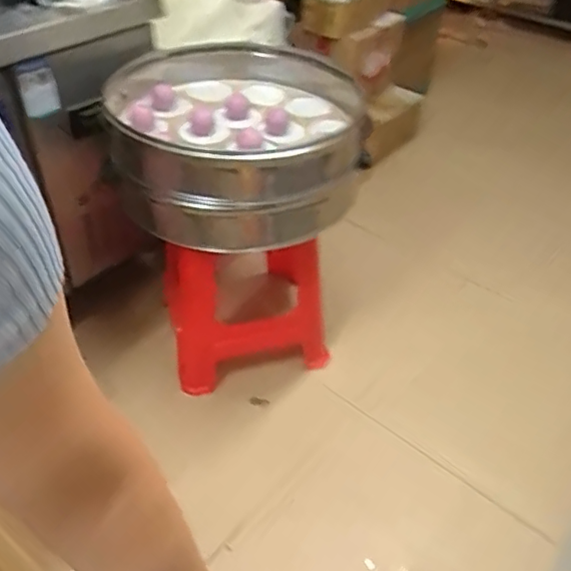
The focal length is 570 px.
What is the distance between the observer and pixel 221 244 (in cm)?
114.7

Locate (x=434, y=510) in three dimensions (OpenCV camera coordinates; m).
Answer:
(0.318, 0.481, 1.238)

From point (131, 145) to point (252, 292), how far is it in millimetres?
739

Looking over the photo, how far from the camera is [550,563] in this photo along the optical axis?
106.0 cm

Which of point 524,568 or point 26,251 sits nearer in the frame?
point 26,251

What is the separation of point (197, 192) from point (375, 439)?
72.5cm

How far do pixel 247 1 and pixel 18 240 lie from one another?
1.62 meters

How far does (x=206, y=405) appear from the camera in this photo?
144.7 centimetres

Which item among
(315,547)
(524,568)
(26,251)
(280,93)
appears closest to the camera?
(26,251)

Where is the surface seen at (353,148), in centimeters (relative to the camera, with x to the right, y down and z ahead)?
(12.6, -25.4, 106.2)

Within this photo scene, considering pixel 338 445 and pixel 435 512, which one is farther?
pixel 338 445

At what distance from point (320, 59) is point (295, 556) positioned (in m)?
1.11

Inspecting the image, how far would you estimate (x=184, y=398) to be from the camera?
1.46 m

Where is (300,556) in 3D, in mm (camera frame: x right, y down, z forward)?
(30, 564, 1205)

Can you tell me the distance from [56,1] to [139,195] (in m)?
0.40

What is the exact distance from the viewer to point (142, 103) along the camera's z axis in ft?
4.00

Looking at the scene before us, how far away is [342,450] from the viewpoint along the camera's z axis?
1355 millimetres

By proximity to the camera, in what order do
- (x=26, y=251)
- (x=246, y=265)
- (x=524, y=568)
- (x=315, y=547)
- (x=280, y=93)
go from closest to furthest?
(x=26, y=251), (x=524, y=568), (x=315, y=547), (x=280, y=93), (x=246, y=265)

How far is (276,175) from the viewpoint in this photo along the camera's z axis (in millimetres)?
1192

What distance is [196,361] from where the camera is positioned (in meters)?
1.36

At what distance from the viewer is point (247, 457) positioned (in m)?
1.37

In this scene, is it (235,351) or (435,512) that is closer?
(435,512)

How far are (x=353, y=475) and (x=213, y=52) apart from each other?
40.71 inches
